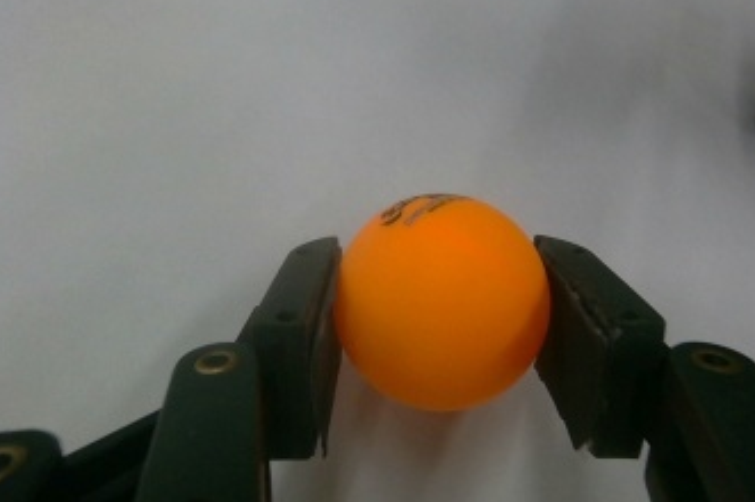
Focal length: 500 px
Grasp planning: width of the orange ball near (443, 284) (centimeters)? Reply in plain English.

The breadth of the orange ball near (443, 284) is about 3.6 centimeters.

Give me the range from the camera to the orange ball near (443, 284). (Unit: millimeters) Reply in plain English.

The orange ball near (443, 284) sits 76 millimeters from the camera.

